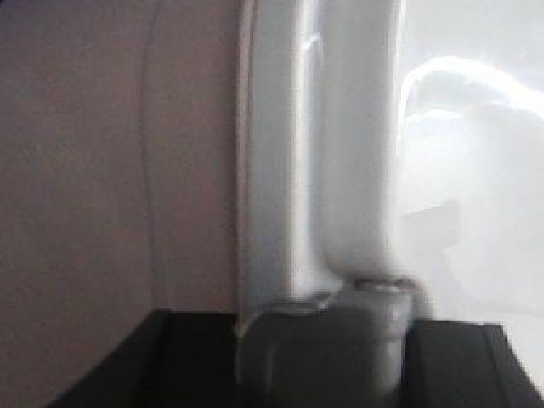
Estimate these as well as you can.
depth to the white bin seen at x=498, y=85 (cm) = 13
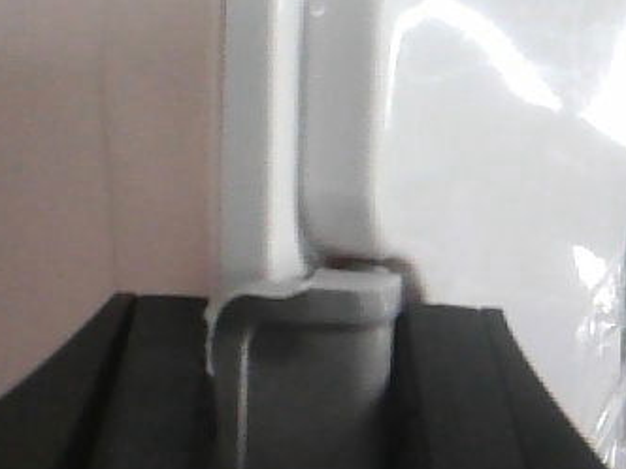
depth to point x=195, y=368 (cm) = 10
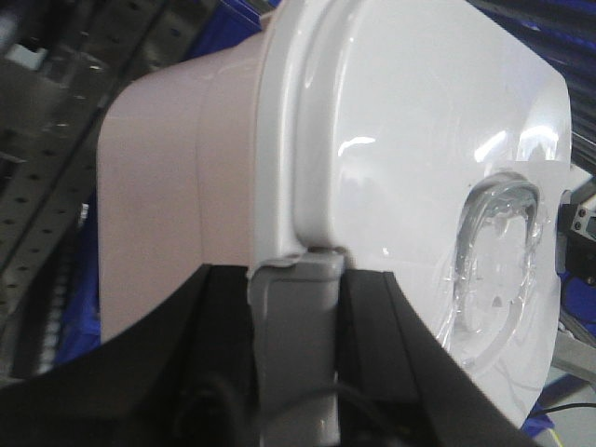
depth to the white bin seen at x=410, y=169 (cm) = 14
